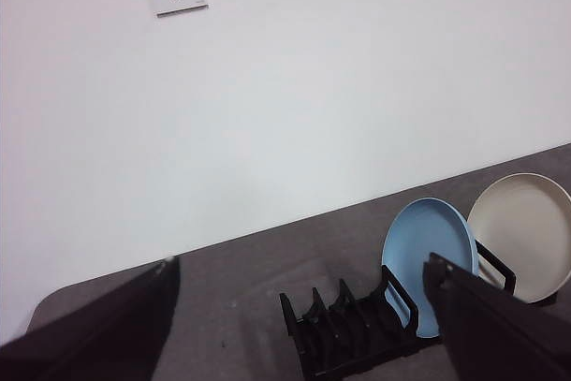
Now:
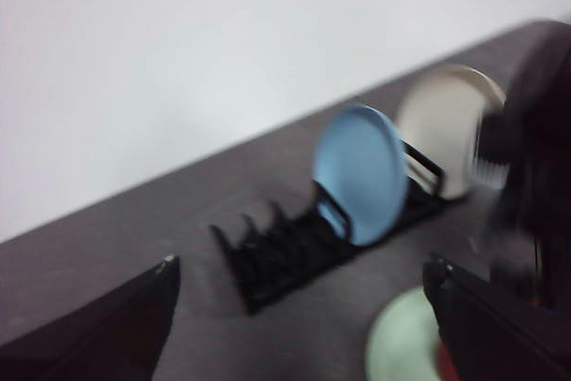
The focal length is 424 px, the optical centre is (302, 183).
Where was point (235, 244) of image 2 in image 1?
[298, 315]
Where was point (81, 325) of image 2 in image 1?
on the gripper
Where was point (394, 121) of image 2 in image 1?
[467, 217]
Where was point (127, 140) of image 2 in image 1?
[213, 205]
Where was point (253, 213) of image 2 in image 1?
[318, 288]
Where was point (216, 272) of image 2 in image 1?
[278, 341]
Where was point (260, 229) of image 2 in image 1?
[324, 304]
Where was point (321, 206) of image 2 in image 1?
[386, 291]
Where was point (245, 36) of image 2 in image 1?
[330, 125]
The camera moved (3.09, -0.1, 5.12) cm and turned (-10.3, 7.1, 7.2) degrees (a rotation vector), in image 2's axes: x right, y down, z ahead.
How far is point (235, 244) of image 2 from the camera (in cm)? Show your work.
Same point in image 1: (298, 315)
Lens distortion: small
Corrected for the turn = (298, 315) rotated by (10.3, -7.1, -7.2) degrees = (258, 238)
Shift in x = 258 − 235 = 23 px
Pixels from centre = 258 − 302 = -44 px
Depth = (focal length × move right − pixels from centre × move ahead) ÷ shift = (424 × 3.09 − (-44) × 5.12) ÷ 23 = (1310.16 − (-225.28)) ÷ 23 = 1535.44 ÷ 23 = 66.8 cm
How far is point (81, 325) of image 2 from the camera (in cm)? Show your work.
Same point in image 1: it moves with the camera, so can't triangulate
Depth ≈ 8.9 cm
